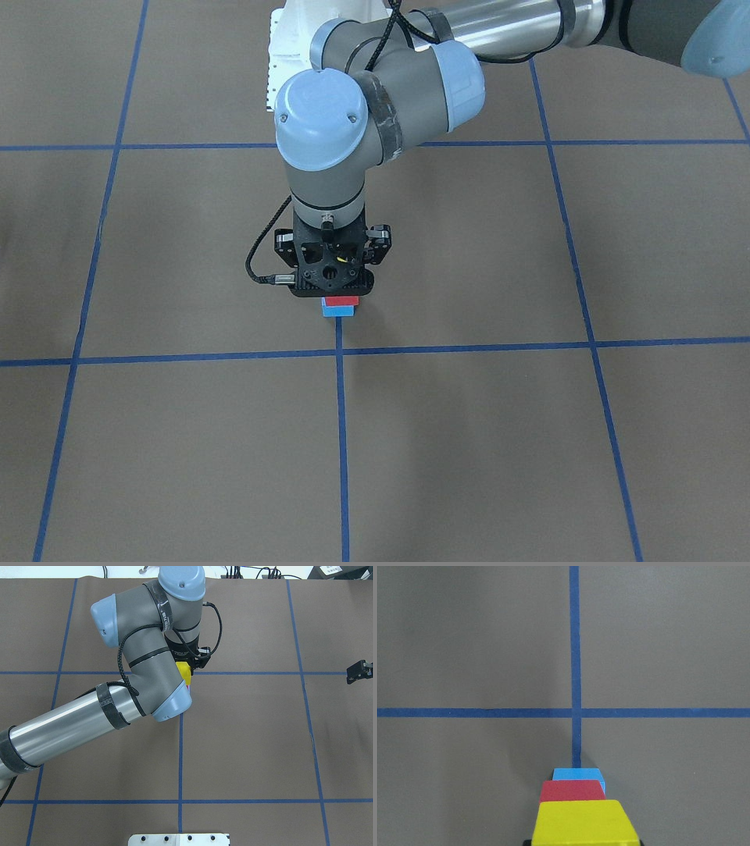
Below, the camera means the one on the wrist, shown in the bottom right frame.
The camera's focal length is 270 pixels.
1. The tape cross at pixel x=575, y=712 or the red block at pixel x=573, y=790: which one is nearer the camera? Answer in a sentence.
Comparing how far the tape cross at pixel x=575, y=712 and the red block at pixel x=573, y=790 are from the camera, the nearer is the red block.
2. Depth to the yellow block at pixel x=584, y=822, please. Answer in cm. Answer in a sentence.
In camera coordinates, the yellow block at pixel x=584, y=822 has a depth of 14.3cm.
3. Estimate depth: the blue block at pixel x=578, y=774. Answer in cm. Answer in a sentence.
The blue block at pixel x=578, y=774 lies at roughly 27.5cm from the camera.
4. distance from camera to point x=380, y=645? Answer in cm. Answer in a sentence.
In camera coordinates, point x=380, y=645 has a depth of 29.0cm.
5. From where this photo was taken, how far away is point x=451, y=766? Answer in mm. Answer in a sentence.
Along the camera's viewing axis, point x=451, y=766 is 296mm out.
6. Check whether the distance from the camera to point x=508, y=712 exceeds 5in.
Yes
